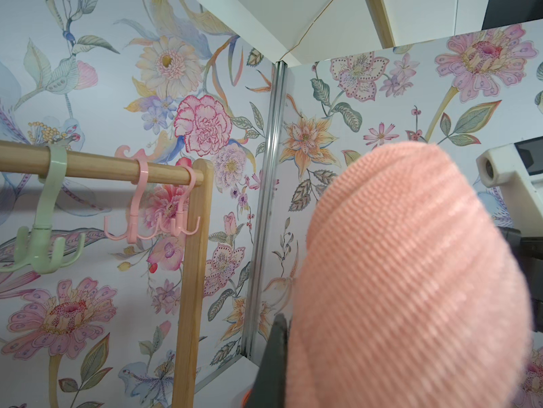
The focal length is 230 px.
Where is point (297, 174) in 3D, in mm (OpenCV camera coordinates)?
(87, -92, 744)

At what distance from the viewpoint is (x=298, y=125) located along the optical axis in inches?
29.24

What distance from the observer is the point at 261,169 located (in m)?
0.790

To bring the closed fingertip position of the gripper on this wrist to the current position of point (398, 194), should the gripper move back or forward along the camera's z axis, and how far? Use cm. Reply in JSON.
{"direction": "back", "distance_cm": 3.9}

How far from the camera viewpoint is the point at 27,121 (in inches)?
14.71

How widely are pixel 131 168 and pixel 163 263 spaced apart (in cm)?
32.4

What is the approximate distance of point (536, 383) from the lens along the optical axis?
1.346 feet

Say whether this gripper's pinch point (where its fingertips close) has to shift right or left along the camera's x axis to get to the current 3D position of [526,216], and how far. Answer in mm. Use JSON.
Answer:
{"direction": "right", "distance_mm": 217}

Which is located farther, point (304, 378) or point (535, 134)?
point (535, 134)

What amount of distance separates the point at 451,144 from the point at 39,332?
2.880 feet

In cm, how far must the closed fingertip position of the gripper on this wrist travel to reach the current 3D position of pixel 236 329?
81.5

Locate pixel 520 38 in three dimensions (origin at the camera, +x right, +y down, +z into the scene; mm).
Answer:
(511, -317, 420)

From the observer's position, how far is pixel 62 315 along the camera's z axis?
0.450 m

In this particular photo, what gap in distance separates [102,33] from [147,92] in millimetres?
104

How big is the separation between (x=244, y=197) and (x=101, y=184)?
37.2cm

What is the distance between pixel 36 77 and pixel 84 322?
16.02 inches

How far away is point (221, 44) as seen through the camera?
0.606 meters

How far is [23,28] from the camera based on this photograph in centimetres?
35.3

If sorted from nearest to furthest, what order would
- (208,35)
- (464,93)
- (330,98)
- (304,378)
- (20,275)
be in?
(304,378)
(20,275)
(464,93)
(208,35)
(330,98)

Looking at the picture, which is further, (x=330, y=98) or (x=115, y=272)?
(x=330, y=98)

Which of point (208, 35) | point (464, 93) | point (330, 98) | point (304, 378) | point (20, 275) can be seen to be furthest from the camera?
point (330, 98)

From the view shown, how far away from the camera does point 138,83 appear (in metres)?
0.478

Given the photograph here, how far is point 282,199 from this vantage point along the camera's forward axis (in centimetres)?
77.8

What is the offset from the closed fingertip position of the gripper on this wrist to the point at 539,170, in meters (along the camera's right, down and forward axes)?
(0.211, -0.074, 0.073)

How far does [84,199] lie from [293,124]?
56.9cm

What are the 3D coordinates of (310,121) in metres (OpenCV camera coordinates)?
(0.126, -0.246, 0.714)

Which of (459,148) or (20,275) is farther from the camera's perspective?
(459,148)
